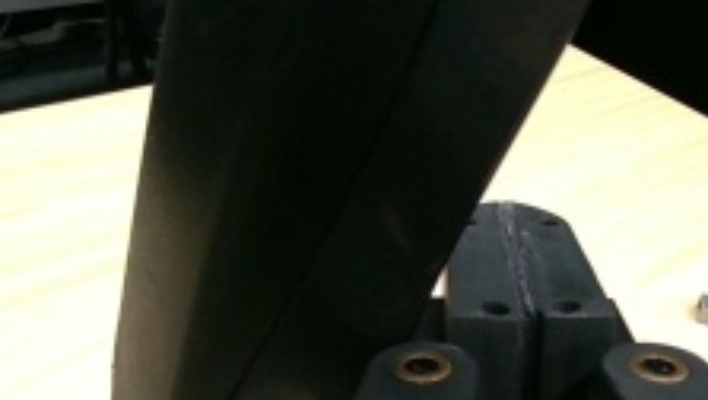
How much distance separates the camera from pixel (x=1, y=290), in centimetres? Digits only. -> 34.6
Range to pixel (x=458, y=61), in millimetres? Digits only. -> 70
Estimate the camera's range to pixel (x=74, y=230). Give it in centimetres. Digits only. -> 38.6
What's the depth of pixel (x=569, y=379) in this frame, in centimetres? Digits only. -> 7.9
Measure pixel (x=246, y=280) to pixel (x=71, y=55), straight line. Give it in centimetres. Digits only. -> 214.0
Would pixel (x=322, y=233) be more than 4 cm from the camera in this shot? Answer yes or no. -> yes
